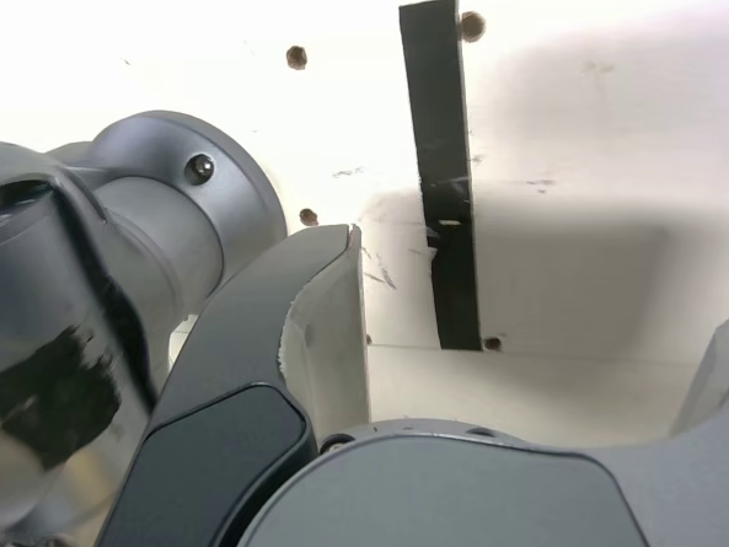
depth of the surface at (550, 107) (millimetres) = 168
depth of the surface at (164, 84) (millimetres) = 203
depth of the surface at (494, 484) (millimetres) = 55
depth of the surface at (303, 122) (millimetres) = 196
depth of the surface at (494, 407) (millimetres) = 251
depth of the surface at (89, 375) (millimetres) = 151
